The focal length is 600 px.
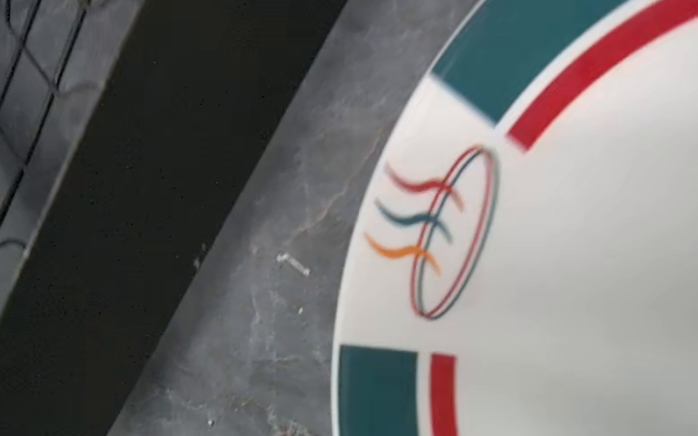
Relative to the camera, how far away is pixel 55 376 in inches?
6.75

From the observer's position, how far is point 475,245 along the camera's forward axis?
0.149 metres

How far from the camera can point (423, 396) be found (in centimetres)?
14.9

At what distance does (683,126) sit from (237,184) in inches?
4.52

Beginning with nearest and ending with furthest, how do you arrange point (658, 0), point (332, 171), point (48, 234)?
point (658, 0) < point (48, 234) < point (332, 171)

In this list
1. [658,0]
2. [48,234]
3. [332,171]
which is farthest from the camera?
[332,171]

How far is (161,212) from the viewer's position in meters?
0.164

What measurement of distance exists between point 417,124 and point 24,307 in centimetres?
10.6

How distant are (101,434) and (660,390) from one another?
16.8 centimetres

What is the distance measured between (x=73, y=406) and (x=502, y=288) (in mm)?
131

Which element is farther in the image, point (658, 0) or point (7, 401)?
point (7, 401)

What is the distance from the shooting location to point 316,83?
0.656 ft

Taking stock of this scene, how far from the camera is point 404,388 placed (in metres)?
0.149

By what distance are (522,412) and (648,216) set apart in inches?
2.05

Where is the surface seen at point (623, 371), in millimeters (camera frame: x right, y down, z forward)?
(63, 33, 132)

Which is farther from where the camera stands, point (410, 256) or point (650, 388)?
point (410, 256)

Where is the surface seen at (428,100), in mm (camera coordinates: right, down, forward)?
(19, -26, 147)

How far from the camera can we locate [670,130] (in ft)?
0.425

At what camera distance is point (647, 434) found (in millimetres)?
126

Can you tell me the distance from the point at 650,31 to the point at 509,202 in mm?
46

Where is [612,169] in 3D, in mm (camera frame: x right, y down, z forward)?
(60, -10, 136)

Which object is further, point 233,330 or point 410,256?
point 233,330

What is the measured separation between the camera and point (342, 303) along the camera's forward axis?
6.01 inches
